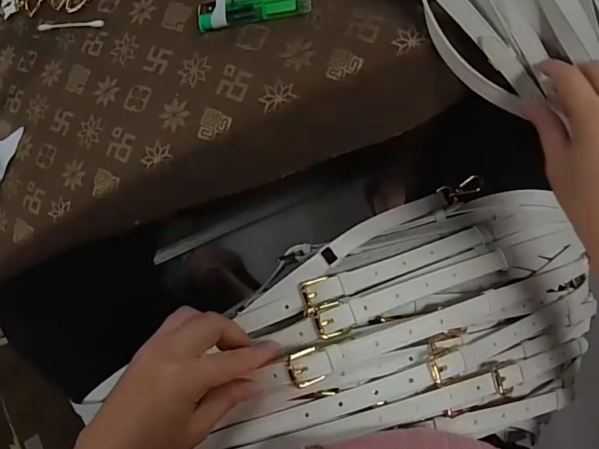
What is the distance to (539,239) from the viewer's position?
1.241 ft

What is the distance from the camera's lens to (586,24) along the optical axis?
0.252 metres

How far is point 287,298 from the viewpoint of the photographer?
0.359 m

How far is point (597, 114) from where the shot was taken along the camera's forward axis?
217 millimetres

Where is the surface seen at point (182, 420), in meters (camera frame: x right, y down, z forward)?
(-0.071, 0.114, 0.263)

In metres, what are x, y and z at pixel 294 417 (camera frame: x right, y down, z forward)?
(-0.004, 0.128, 0.305)

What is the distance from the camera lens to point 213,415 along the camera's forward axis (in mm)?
284

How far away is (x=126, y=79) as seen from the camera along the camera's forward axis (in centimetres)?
33.4

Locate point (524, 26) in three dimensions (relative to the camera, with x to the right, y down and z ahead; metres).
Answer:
(0.144, -0.132, 0.271)

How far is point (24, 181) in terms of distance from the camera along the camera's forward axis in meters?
0.351

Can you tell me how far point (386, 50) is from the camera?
11.57 inches

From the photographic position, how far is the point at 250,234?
1042 millimetres
